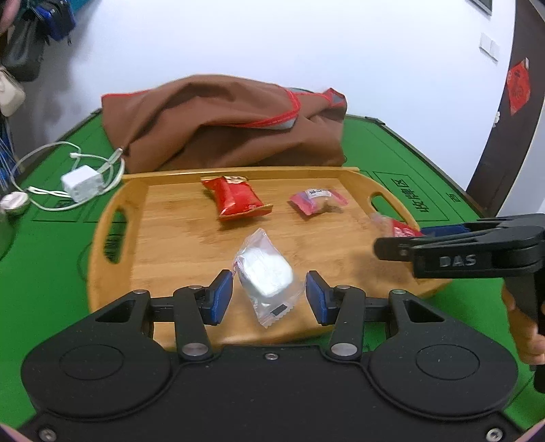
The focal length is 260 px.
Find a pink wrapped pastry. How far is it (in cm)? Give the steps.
Pixel: (318, 200)
Edge pixels: (315, 188), (321, 213)
Span in the image = √((321 − 315)² + (213 − 188)²) = 26 px
Actual span ≈ 3.2 cm
Depth = focal length × actual span ÷ span in the image = 260 × 3.2 ÷ 26 = 32.0 cm
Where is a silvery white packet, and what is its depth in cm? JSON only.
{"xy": [263, 275], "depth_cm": 15.1}
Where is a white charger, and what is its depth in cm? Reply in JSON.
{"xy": [82, 182], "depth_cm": 28.9}
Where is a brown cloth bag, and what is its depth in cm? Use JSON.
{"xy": [221, 125], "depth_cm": 33.4}
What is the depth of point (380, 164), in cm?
51.5
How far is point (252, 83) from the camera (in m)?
0.47
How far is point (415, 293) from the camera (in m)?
0.21
